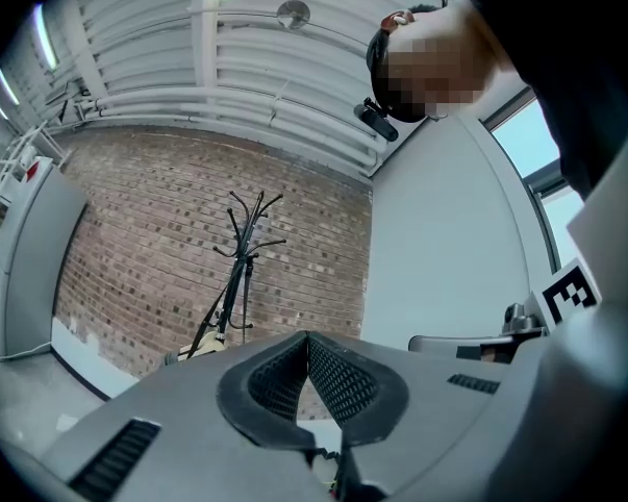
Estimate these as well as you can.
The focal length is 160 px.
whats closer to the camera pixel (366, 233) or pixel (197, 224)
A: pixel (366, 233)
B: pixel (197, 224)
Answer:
B
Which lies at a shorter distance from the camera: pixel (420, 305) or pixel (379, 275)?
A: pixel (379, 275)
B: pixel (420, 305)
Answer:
B
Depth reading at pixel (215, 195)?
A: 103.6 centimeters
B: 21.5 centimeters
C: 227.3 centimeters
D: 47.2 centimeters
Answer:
A
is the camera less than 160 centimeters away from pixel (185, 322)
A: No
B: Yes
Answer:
B
